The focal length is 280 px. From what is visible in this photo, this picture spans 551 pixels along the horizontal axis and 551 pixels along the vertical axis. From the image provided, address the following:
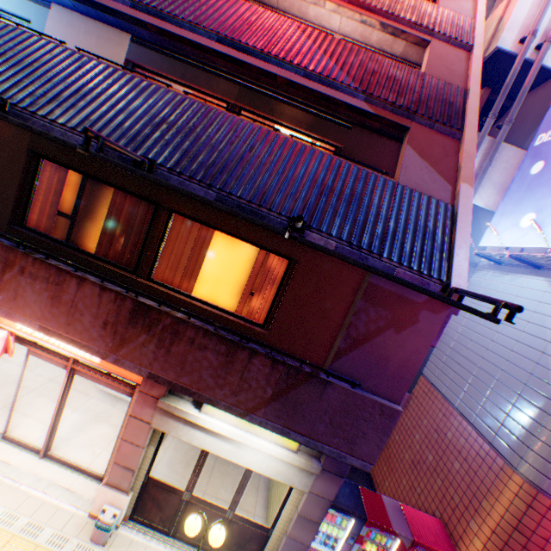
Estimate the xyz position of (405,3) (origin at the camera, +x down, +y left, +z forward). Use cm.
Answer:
(-780, -371, 789)

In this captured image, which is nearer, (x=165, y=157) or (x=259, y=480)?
(x=165, y=157)

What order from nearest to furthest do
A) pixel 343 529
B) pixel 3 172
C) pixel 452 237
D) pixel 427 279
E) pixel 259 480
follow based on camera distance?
1. pixel 427 279
2. pixel 452 237
3. pixel 3 172
4. pixel 343 529
5. pixel 259 480

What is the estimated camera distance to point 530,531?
5.52 meters

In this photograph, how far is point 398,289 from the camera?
13.9ft

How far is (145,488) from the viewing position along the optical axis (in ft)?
20.1

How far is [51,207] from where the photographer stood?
6.06 metres

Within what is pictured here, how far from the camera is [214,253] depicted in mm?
6246

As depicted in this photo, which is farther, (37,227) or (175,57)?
(175,57)

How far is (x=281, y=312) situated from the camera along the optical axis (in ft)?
18.6

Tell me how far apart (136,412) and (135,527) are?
282cm

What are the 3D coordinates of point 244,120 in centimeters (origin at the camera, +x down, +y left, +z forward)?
(-280, 57, 498)

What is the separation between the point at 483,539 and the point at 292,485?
445cm

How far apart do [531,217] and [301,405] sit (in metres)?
7.44

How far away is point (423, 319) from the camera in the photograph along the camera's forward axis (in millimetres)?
4277

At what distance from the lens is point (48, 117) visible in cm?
433

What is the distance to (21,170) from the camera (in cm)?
566

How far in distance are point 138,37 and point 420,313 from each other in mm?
9149

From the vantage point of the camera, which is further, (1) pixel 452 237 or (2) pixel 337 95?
(2) pixel 337 95

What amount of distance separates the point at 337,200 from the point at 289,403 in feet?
11.2

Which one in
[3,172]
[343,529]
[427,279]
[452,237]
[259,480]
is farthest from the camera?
[259,480]

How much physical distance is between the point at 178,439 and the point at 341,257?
348 inches

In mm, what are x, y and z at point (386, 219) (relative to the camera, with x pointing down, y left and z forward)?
(-932, -1829, 4555)
